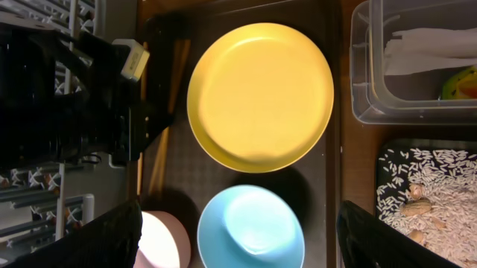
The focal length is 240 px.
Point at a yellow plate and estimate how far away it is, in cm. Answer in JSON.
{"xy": [261, 93], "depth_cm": 30.9}
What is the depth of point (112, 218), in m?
0.076
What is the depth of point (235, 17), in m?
0.331
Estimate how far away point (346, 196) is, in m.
0.269
